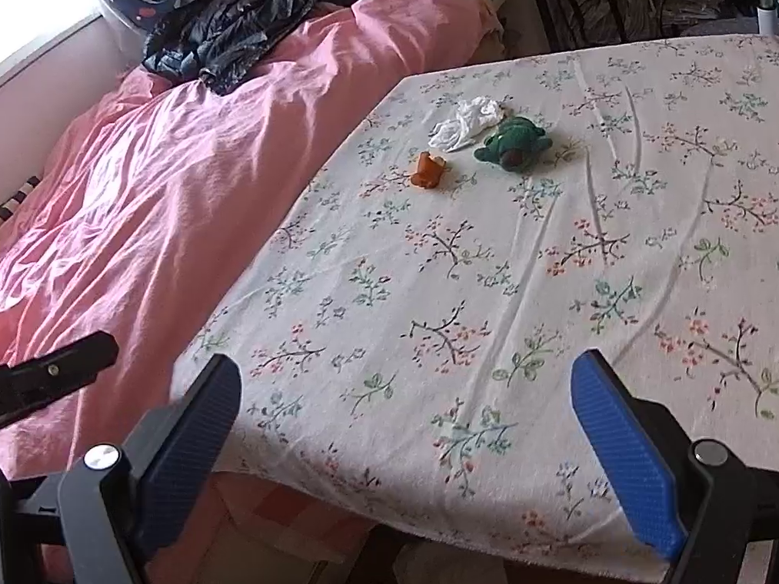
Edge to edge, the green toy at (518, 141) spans 41 mm.
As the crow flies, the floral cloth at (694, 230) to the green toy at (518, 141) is 163 mm.
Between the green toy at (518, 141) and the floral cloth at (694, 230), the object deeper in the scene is the green toy.
